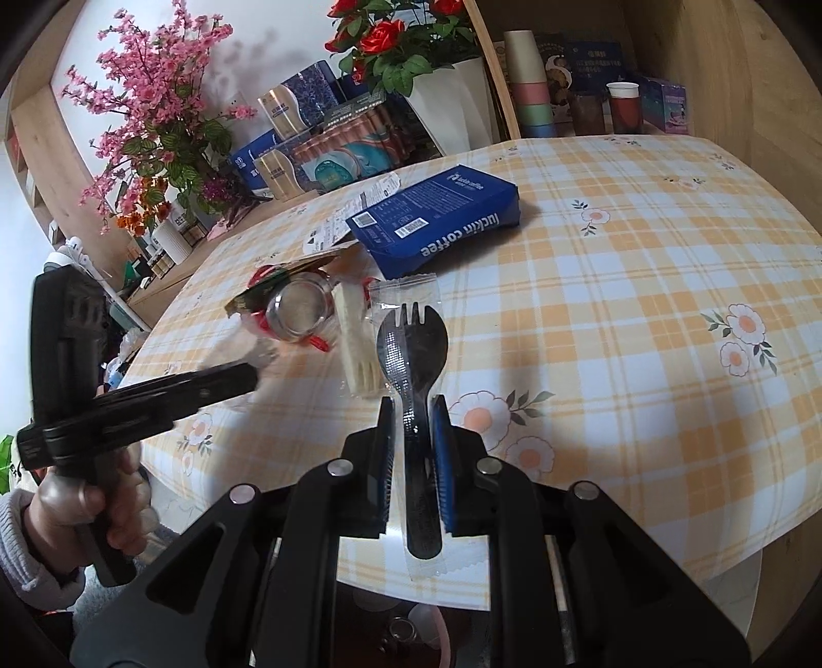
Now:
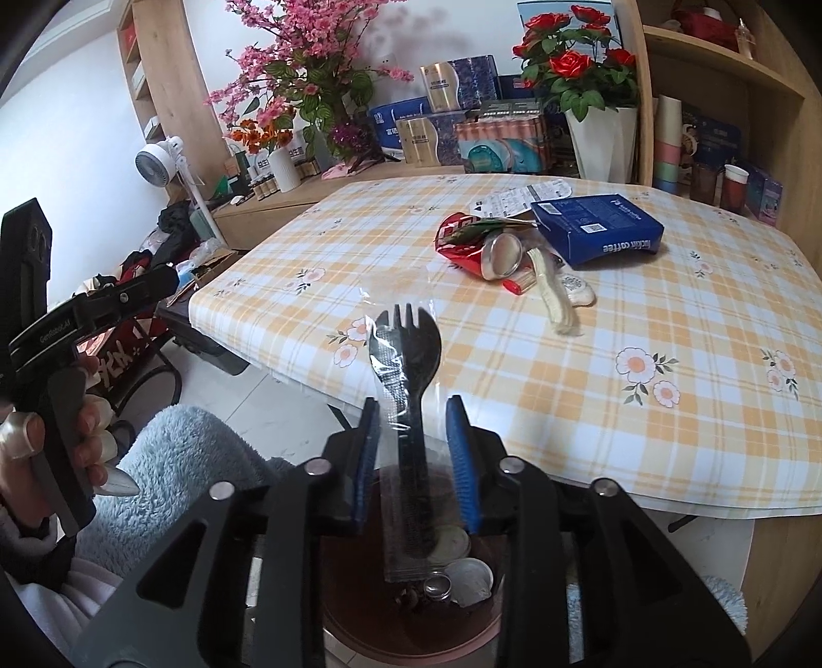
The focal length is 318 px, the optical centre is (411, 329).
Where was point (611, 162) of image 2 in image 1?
[466, 127]
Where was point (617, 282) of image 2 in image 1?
[457, 289]
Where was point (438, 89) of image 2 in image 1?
[279, 115]
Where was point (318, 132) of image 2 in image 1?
[191, 195]
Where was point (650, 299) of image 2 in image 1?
[507, 300]
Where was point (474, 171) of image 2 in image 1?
[325, 191]
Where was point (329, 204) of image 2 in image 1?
[199, 275]
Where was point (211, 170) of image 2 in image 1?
[118, 258]
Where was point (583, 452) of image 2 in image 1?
[399, 565]
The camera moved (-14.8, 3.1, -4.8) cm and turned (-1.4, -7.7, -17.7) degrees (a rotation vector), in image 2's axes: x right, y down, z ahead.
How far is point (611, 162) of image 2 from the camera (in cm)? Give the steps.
Same point in image 1: (466, 127)
Lens distortion: too large to triangulate
Depth by eye ≈ 50.0 cm
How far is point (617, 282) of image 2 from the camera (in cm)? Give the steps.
Same point in image 1: (457, 289)
Lens distortion: too large to triangulate
Depth by eye ≈ 29.6 cm
